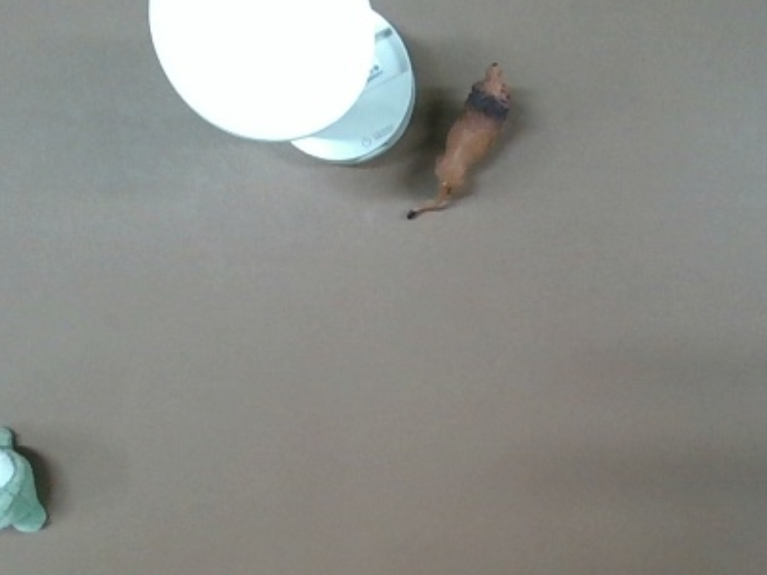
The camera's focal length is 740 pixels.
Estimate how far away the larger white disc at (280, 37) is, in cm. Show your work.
True span ~ 11.5 cm
Edges: (151, 37), (373, 37)
Apparent span = 373 - 151 = 222 px
Depth = focal length * true span / apparent span = 740 * 11.5 / 222 = 38.3 cm
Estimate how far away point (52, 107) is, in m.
0.611
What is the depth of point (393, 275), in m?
0.635
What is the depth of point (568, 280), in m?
0.632
